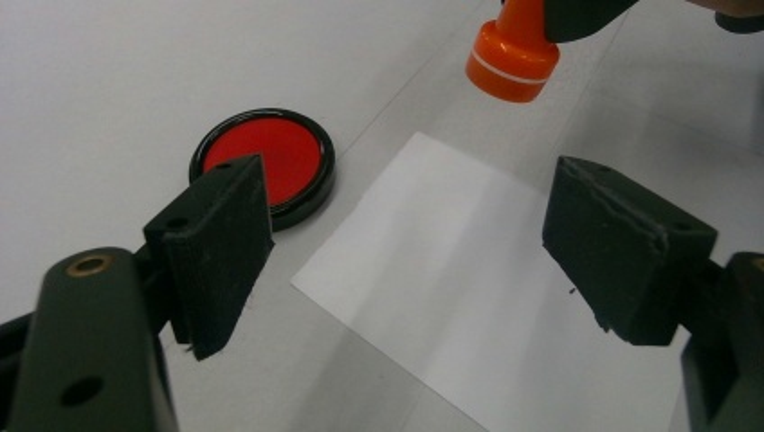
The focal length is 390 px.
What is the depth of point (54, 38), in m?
0.255
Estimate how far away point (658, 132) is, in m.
0.217
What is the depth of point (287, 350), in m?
0.153
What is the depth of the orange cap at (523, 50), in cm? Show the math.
Physical size: about 2.4 cm
Edges: (481, 29), (553, 65)
Apparent size = sqrt((553 - 481)^2 + (65 - 29)^2) = 80 px
Distance = focal length * physical size / apparent size = 390 * 2.4 / 80 = 11.7 cm
